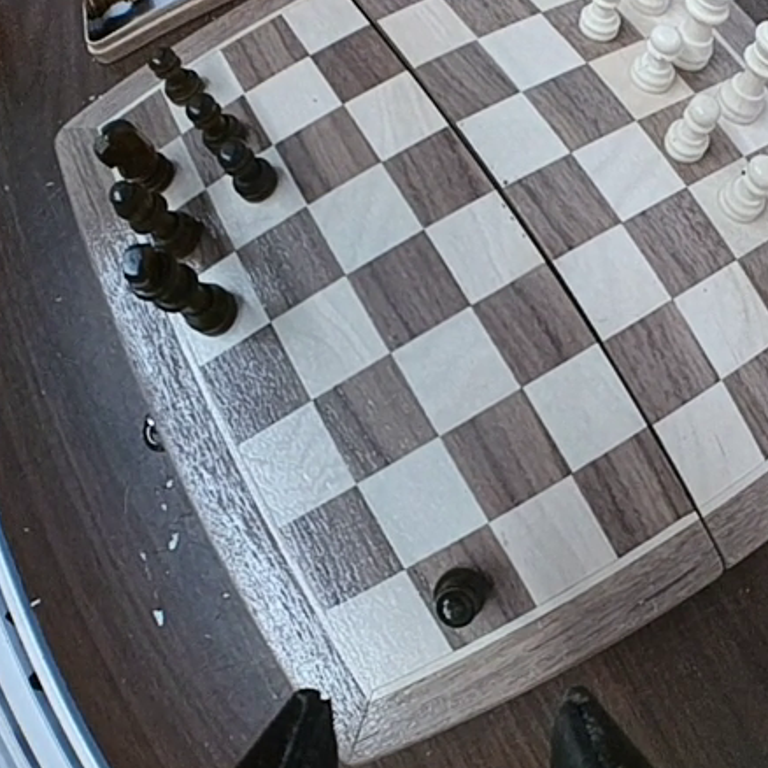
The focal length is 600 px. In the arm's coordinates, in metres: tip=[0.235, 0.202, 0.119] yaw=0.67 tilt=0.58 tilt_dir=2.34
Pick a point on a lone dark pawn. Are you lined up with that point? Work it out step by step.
Lone dark pawn: pixel (460, 595)
Spot straight below the gripper: (455, 636)
Gap right in the picture ≈ 0.002 m
Gap up in the picture ≈ 0.012 m
Picture right, in the arm's axes = (cos(yaw), sin(yaw)) = (cos(0.67), sin(0.67)) = (0.784, 0.621)
Picture up, in the arm's axes = (-sin(yaw), cos(yaw)) = (-0.621, 0.784)
Move = gap right * picture right + gap up * picture up = 0.002 * (0.784, 0.621) + 0.012 * (-0.621, 0.784) = (-0.006, 0.011) m
New position = tip + move = (0.235, 0.202) + (-0.006, 0.011) = (0.229, 0.213) m
Length of the move = sqrt((-0.006)^2 + 0.011^2) = 0.013 m
Lined up (within 0.02 m)? 0.013 < 0.02, so yes
